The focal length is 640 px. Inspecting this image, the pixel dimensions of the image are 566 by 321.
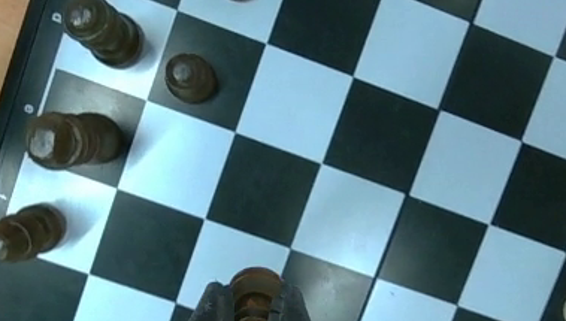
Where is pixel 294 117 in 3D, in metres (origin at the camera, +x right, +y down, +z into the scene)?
(0.004, -0.014, 0.223)

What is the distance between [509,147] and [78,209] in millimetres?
152

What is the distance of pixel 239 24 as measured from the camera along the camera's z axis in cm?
22.0

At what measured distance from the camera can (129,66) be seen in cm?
21.7

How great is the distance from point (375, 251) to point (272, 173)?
0.150ft

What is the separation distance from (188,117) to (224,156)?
0.02m

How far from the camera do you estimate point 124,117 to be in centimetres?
21.9

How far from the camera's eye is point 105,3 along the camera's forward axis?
17.7 cm

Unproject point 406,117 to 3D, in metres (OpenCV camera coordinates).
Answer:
(0.043, -0.015, 0.225)

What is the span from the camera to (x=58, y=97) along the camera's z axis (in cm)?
21.7

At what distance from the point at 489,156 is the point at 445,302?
0.179ft

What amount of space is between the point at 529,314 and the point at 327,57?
0.389 ft

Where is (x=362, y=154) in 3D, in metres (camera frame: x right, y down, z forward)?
(0.028, -0.002, 0.225)

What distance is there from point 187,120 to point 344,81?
2.17 inches

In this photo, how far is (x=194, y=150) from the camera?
0.22 meters

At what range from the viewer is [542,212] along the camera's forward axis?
0.755ft

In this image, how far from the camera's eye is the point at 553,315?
23.2 centimetres

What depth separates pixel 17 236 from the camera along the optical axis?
184 millimetres
